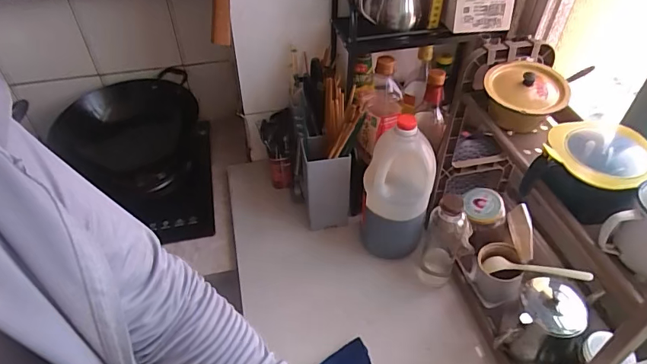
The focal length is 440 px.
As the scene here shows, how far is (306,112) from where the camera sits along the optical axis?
859 millimetres

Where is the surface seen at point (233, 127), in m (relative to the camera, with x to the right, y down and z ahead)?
(-0.244, -0.147, 1.180)

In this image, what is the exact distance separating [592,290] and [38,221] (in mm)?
730

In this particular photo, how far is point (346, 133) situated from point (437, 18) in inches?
10.54

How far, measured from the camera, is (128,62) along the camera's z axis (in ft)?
3.404

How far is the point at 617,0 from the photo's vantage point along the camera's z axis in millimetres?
679

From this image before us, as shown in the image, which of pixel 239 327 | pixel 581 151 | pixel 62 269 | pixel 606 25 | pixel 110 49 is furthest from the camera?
pixel 110 49

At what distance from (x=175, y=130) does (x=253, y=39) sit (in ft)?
1.054

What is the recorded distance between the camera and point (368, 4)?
0.774 m

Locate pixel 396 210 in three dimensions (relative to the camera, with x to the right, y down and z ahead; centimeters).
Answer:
(12.3, 4.8, 73.6)

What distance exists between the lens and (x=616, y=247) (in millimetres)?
472

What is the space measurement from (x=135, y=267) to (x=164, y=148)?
0.763 meters

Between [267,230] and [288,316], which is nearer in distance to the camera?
[288,316]

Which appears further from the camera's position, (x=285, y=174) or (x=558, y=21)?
(x=285, y=174)

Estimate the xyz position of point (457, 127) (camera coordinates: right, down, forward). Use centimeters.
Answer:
(21.8, -8.8, 70.8)

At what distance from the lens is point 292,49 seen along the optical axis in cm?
83.8

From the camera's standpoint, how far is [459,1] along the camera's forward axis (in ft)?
2.314

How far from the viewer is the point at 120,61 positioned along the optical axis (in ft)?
3.393

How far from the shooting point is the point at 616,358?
454 millimetres

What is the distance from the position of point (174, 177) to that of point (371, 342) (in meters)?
0.597

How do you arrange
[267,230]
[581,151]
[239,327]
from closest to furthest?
1. [239,327]
2. [581,151]
3. [267,230]

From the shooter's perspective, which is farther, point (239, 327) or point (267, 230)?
point (267, 230)

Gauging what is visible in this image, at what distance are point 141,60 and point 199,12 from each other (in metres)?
0.192
